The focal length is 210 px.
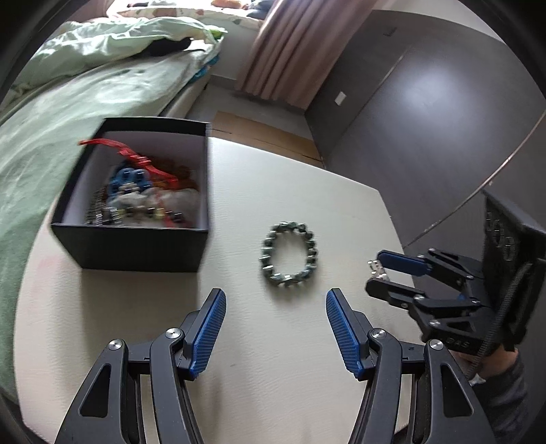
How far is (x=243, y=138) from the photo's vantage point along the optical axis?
3.424ft

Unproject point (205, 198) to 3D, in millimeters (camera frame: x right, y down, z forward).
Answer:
(-44, -24, 127)

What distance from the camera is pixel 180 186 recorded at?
0.544 ft

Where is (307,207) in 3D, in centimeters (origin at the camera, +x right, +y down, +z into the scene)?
(3.9, -3.5, 24.4)

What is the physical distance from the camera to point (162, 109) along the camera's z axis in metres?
0.422

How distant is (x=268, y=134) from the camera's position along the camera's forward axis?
1157 millimetres

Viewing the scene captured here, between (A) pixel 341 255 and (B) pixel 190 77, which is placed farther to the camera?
(B) pixel 190 77

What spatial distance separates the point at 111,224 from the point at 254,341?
0.447 feet

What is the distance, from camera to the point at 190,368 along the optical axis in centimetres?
6.1

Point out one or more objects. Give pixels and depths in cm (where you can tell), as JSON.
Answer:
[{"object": "black box", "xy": [136, 246], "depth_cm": 10.4}, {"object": "bead bracelet", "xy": [289, 254]}]

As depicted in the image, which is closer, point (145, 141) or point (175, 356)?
point (175, 356)

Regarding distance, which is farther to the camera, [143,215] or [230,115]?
[230,115]

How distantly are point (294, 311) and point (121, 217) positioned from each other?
6.13 inches

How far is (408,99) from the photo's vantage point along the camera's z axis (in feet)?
1.986

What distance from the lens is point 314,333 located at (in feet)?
0.544

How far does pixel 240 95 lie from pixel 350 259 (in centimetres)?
163.0

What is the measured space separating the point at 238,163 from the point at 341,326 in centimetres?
21.0

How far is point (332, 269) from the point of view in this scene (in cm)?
21.1
